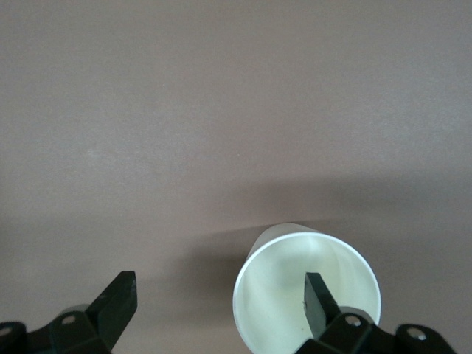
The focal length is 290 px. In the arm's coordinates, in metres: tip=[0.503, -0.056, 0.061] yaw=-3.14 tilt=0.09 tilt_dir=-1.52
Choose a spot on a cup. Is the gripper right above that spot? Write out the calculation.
Cup: at (271, 321)
Where the gripper would land: (226, 256)
Error right in the picture ≈ 0.031 m
Error up in the picture ≈ -0.030 m
Picture right, in the arm's axes = (cos(yaw), sin(yaw)) = (cos(-3.14), sin(-3.14)) = (-1.000, -0.002)
Picture up, in the arm's axes = (-sin(yaw), cos(yaw)) = (0.002, -1.000)
Move = error right × picture right + error up × picture up = 0.031 × (-1.000, -0.002) + (-0.030) × (0.002, -1.000) = (-0.031, 0.030) m
Target = tip + move = (0.503, -0.056) + (-0.031, 0.030) = (0.472, -0.026) m
Distance to move = √((-0.031)² + 0.030²) = 0.043 m
Lined up (within 0.02 m)? 0.043 ≥ 0.02, so no
